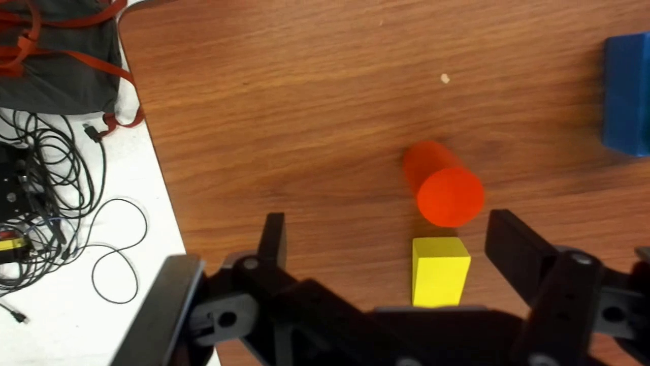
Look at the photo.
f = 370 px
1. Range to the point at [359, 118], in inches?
8.7 inches
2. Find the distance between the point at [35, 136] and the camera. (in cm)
104.1 centimeters
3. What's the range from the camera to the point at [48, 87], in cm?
85.5 centimeters
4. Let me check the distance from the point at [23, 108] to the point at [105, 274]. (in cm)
54.5 centimeters
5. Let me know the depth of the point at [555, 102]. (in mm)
207 millimeters
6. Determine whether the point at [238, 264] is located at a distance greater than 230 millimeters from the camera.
no
